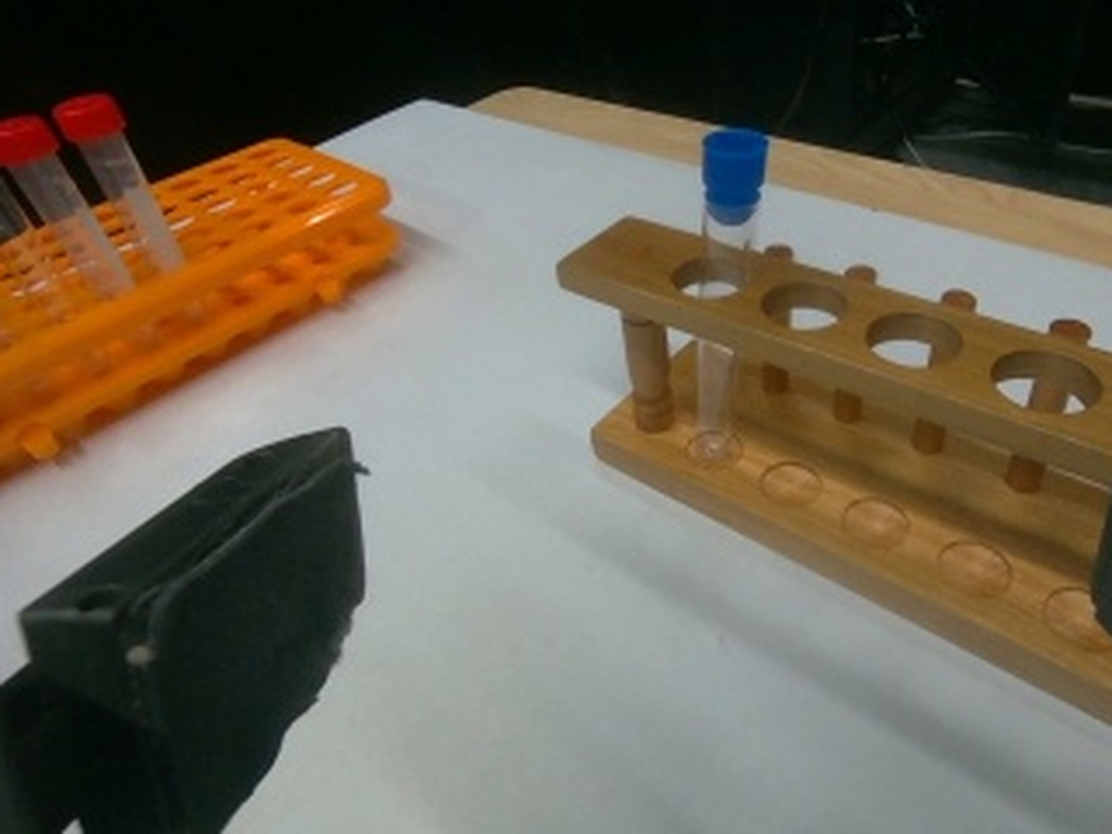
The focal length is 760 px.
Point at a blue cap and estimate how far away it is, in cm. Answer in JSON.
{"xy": [734, 147], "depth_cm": 18.7}
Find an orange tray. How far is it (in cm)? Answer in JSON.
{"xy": [283, 234], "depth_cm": 35.3}
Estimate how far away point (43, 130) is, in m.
0.277
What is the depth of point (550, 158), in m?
0.497
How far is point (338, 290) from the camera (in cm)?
37.5
